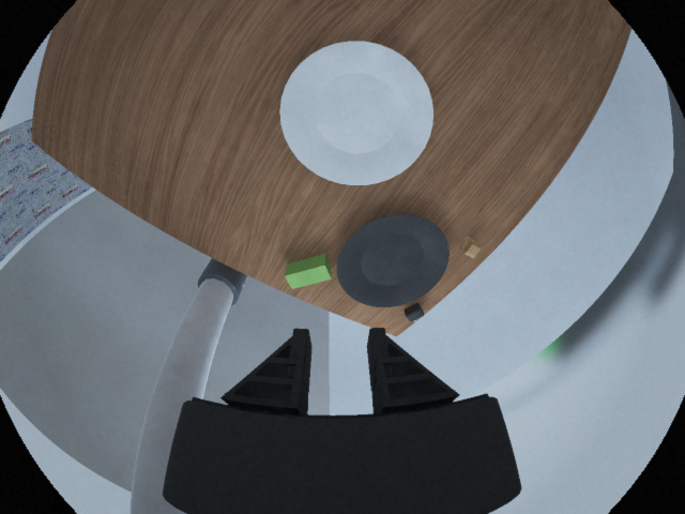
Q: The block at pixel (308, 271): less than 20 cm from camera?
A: No
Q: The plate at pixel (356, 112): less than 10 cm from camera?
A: No
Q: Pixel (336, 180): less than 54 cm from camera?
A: Yes
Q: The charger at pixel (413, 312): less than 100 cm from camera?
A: Yes
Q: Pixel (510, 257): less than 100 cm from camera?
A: No
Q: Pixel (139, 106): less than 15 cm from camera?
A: No
